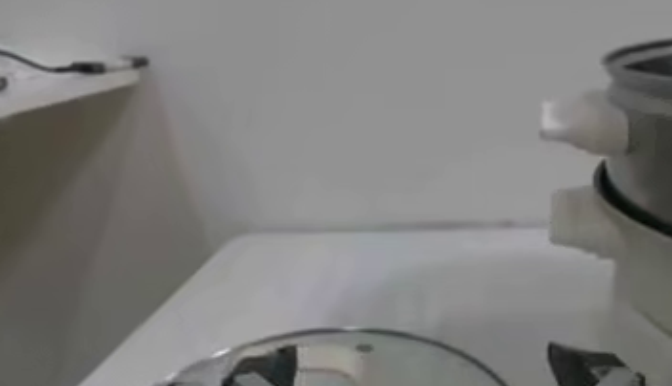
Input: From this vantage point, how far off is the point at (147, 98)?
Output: 778mm
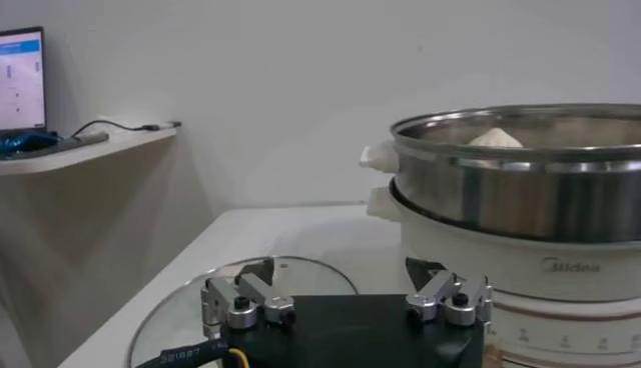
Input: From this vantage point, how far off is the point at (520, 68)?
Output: 632mm
